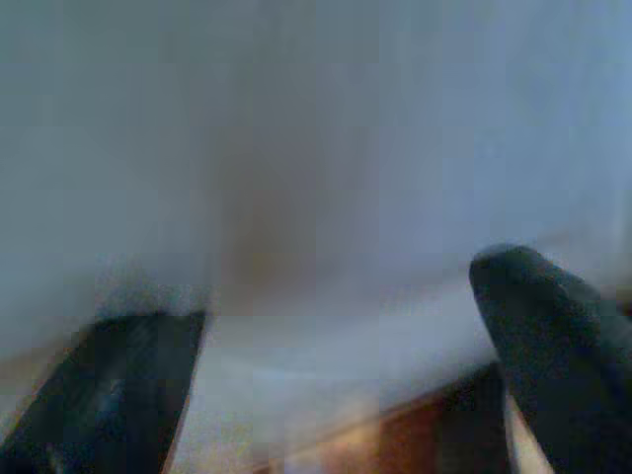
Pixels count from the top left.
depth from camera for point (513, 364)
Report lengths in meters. about 0.08 meters
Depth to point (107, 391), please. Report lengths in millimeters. about 60 millimeters
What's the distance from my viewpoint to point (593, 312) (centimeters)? about 7 centimeters
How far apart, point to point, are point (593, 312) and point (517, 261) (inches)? about 1 inch
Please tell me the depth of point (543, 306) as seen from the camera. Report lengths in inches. about 3 inches
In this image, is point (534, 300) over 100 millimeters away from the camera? no
